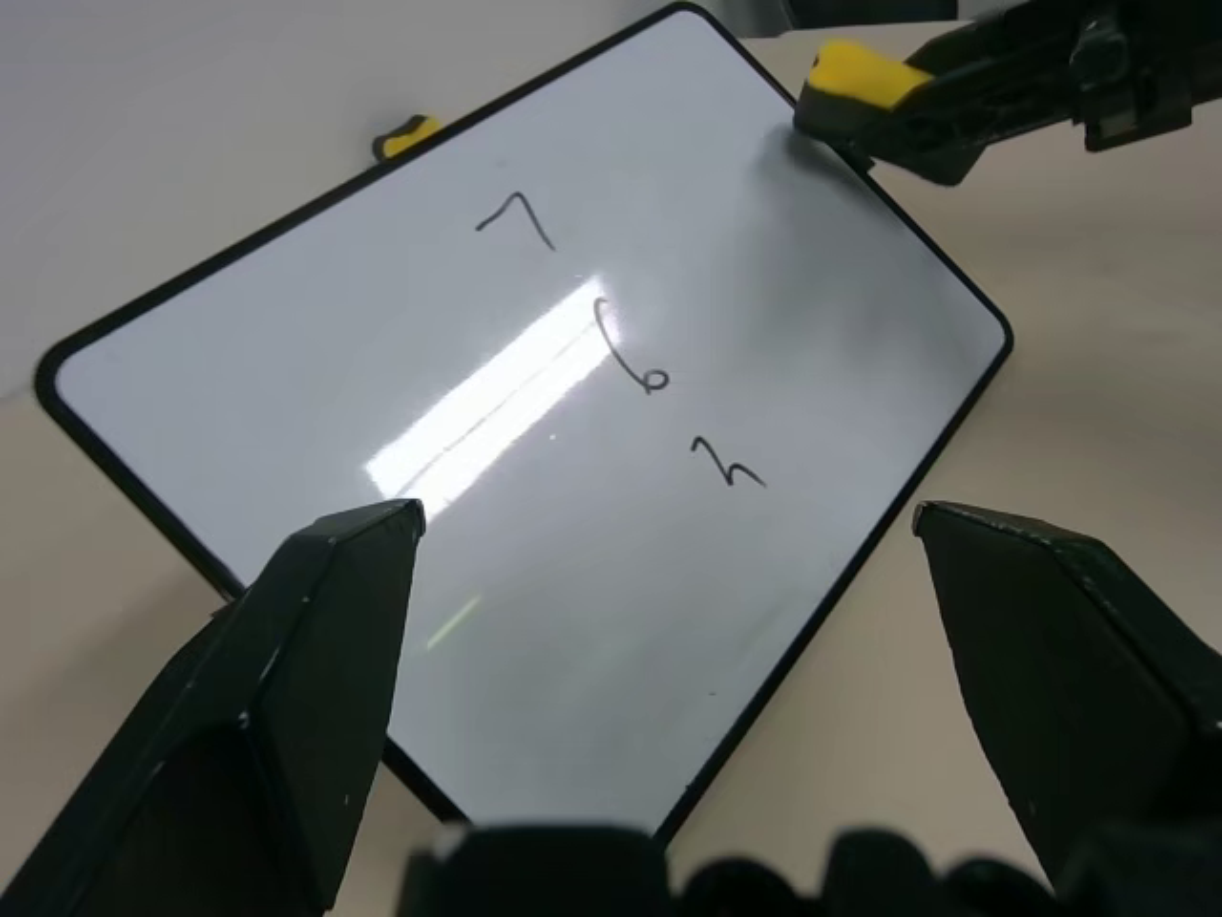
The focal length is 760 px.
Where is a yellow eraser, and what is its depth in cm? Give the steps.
Position in the image: (850, 71)
Opposite edges: (815, 60), (909, 91)
Apparent size = √((909 - 815)² + (91 - 60)²) = 99 px
True size ≈ 3.6 cm
Distance from the camera = focal length · true size / apparent size = 760 · 3.6 / 99 = 27.6 cm
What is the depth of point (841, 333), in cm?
28.1
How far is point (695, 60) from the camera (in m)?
0.285
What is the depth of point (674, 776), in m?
0.210
